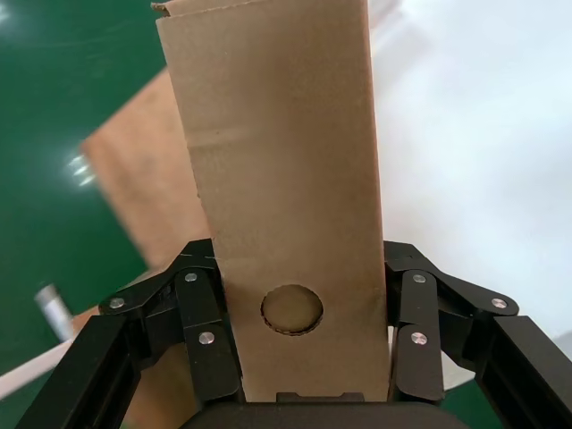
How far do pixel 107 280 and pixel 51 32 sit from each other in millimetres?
429

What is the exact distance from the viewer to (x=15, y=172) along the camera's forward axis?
0.67 m

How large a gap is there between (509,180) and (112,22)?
63.9 cm

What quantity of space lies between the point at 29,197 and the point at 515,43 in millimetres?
804

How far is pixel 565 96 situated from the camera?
0.53m

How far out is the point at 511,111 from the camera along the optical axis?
538mm

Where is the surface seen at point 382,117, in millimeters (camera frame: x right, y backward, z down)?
(137, -562, -138)

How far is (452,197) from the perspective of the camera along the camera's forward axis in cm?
56.8

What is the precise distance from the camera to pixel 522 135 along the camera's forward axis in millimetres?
541

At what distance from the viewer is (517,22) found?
518mm

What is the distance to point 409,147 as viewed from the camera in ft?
1.85

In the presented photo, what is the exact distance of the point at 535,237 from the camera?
22.09 inches

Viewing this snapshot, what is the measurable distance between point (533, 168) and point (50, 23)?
2.511ft

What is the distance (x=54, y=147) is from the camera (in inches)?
25.73

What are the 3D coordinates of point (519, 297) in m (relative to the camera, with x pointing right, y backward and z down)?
(0.341, -0.580, 0.121)

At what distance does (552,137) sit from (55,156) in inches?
30.25

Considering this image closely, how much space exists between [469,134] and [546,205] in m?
0.14

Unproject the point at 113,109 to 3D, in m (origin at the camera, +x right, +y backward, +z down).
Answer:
(-0.283, -0.625, -0.173)
